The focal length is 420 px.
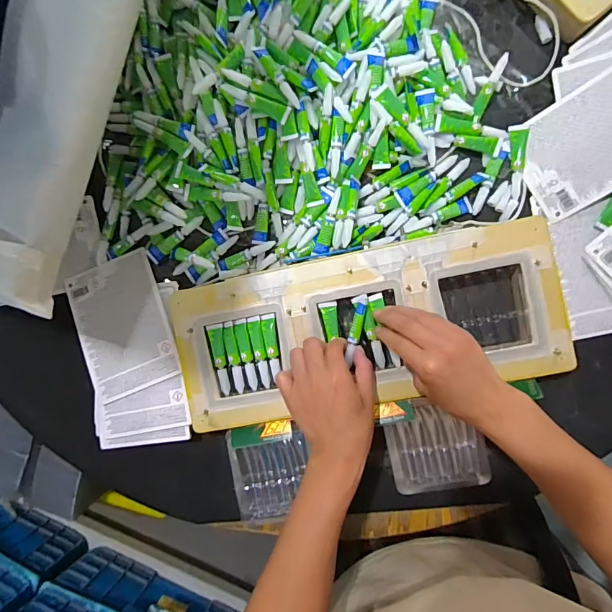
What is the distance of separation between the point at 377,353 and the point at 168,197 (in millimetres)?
315

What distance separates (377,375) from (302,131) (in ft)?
0.94

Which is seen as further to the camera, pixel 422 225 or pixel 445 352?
pixel 422 225

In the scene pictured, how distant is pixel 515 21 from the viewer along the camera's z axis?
1.575ft

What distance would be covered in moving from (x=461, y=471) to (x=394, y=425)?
0.296 feet

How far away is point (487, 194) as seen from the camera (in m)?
0.47

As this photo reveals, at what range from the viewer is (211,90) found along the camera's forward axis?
1.593 ft

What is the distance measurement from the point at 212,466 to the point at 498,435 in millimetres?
328

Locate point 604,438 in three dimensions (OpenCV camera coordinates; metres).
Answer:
(0.332, 0.148, 0.462)

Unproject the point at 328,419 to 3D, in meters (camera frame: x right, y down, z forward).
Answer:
(0.022, 0.108, 0.397)

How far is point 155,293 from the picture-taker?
51.8cm

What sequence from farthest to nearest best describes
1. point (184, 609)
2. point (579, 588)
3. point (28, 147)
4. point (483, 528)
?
point (184, 609)
point (483, 528)
point (579, 588)
point (28, 147)

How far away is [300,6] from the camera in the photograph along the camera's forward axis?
466 mm

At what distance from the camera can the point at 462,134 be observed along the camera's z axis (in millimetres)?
472

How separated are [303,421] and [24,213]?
0.32 metres

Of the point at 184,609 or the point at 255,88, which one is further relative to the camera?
the point at 184,609

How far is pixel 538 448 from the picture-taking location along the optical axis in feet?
1.20

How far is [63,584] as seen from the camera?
2.068 feet

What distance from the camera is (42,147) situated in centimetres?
37.6

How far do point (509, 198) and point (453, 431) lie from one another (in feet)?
0.89

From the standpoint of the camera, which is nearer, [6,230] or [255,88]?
[6,230]

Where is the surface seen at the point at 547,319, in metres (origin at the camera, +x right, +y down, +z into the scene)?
(0.255, 0.014, 0.439)

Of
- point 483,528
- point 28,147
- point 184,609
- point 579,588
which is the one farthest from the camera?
point 184,609
